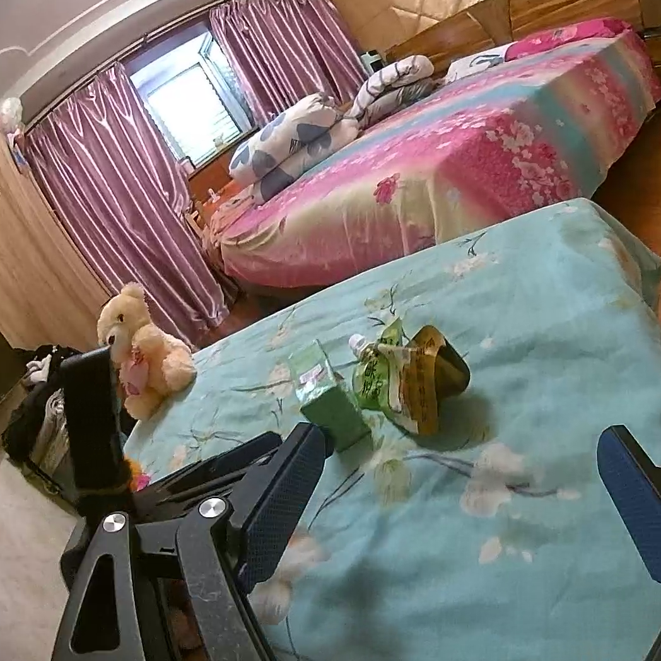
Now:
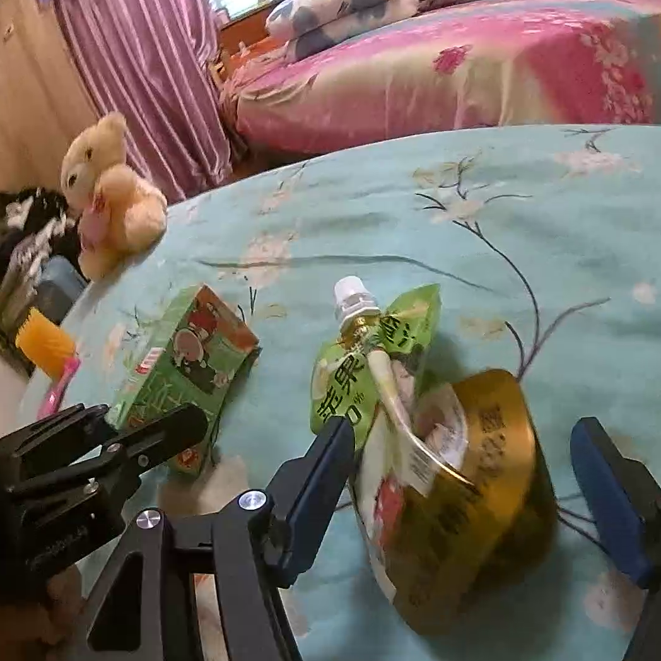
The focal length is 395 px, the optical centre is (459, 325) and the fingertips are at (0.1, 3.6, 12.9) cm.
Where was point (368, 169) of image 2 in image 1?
[337, 305]
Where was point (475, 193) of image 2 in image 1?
[399, 309]
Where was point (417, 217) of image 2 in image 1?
[371, 332]
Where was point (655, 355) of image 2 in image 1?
[492, 375]
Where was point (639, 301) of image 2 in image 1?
[484, 348]
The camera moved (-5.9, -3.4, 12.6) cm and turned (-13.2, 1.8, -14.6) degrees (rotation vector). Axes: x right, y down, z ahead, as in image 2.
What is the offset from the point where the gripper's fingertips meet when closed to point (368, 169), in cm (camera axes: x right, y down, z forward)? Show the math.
In image 1: (337, 305)
Lens distortion: large, but it has little effect on this depth
Corrected for the turn = (337, 305) rotated by (13.2, -1.8, 14.6) degrees = (339, 177)
Shift in x = 339 - 368 = -29 px
Pixels from centre = 339 - 459 = -120 px
Depth = (focal length * move right - pixels from centre * move ahead) / shift = (395 * (-5.9) - (-120) * 12.6) / (-29) = (-2330.5 - (-1512)) / (-29) = -818.5 / (-29) = 28.2 cm
Right of the camera ≈ -7.1 cm
Down from the camera ≈ -12.1 cm
From the fingertips = (right, down, depth) - fingertips = (-7.1, -12.1, 28.2) - (0.1, 3.6, 12.9) = (-7.2, -15.7, 15.3) cm
Between the fingers? no
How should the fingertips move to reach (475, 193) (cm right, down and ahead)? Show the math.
In image 1: (399, 309)
Lens distortion: small
Corrected for the turn = (399, 309) rotated by (13.2, -1.8, 14.6) degrees = (402, 199)
Shift in x = 402 - 475 = -73 px
Pixels from centre = 402 - 459 = -57 px
Depth = (focal length * move right - pixels from centre * move ahead) / shift = (395 * (-5.9) - (-57) * 12.6) / (-73) = (-2330.5 - (-718.2)) / (-73) = -1612.3 / (-73) = 22.1 cm
Right of the camera ≈ 0.9 cm
Down from the camera ≈ -7.7 cm
From the fingertips = (right, down, depth) - fingertips = (0.9, -7.7, 22.1) - (0.1, 3.6, 12.9) = (0.8, -11.3, 9.2) cm
Between the fingers? no
